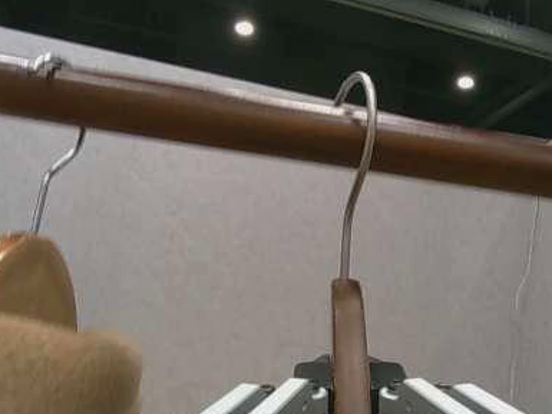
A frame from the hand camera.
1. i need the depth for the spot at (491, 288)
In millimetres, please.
1742 millimetres
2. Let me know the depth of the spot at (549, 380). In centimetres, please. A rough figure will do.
154 centimetres
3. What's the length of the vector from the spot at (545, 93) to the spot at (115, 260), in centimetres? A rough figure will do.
337 centimetres
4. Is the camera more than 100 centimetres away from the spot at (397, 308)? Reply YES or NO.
YES
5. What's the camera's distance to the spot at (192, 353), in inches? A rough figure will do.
61 inches
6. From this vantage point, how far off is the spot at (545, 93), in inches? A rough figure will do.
150 inches
